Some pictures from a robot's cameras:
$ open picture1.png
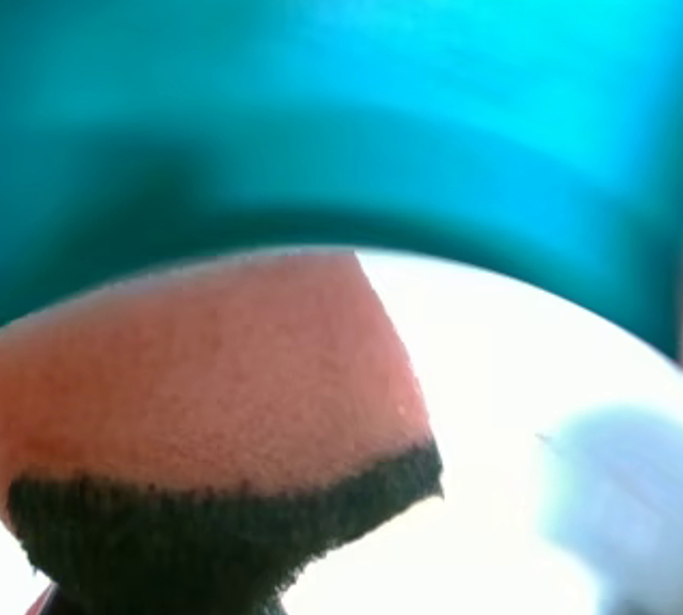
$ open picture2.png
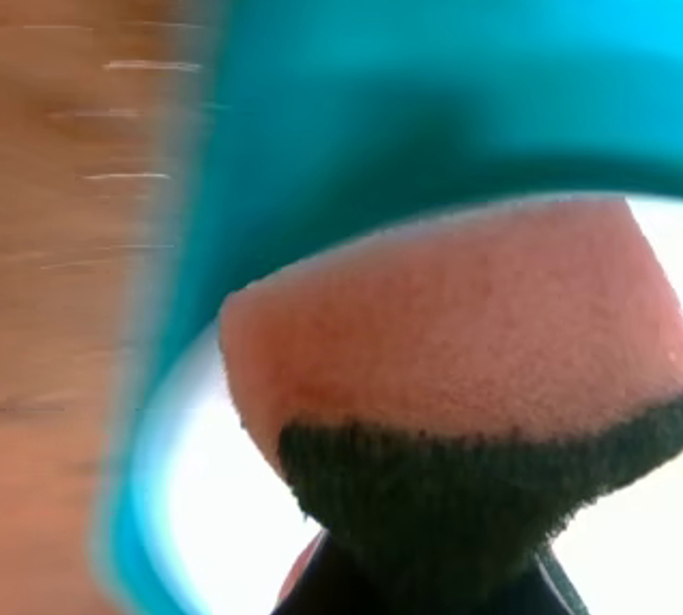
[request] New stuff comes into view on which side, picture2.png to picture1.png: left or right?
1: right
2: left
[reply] 1
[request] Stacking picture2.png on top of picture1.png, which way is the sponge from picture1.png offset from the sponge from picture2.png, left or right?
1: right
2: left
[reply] 2
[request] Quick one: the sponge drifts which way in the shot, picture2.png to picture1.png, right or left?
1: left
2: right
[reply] 1
